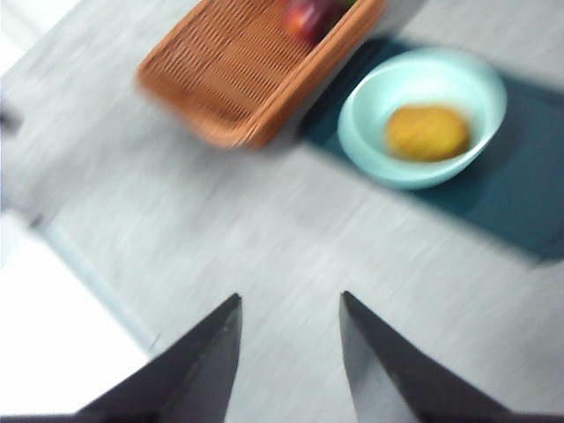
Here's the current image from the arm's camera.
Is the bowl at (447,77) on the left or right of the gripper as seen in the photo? Easy: right.
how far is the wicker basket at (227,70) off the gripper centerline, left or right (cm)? Looks like 7.4cm left.
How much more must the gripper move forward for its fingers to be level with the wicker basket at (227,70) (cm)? Close to 40.7cm.
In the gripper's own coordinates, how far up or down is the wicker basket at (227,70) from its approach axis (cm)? You'd move 5.6cm up.
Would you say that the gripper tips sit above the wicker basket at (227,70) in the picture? No.
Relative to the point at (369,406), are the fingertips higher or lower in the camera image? The fingertips are higher in the camera image.
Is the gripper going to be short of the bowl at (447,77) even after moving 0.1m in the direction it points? yes
